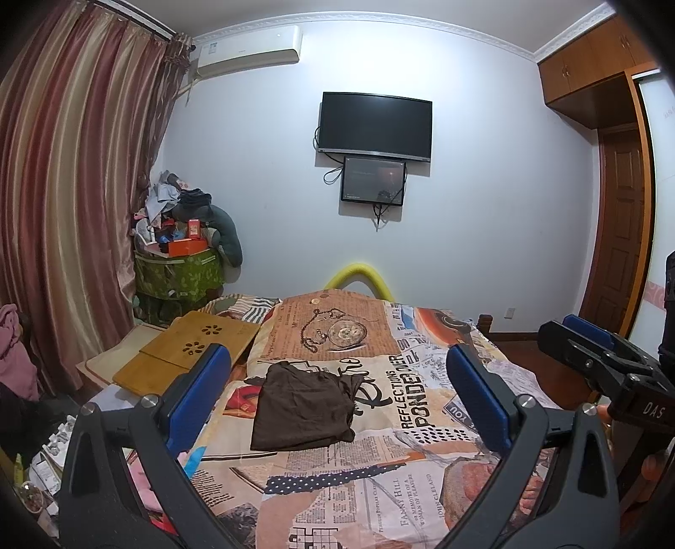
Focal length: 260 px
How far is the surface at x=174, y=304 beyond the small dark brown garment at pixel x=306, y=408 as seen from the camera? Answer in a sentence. The depth of the surface at x=174, y=304 exceeds that of the small dark brown garment at pixel x=306, y=408 by 3.6 ft.
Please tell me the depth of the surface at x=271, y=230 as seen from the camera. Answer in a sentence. Measured from the camera, the surface at x=271, y=230 is 5.8 ft away.
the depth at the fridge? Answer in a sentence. I can't find the fridge in this picture.
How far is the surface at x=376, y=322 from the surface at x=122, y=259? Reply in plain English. Straight-line distance, the surface at x=376, y=322 to the surface at x=122, y=259: 5.6 ft.
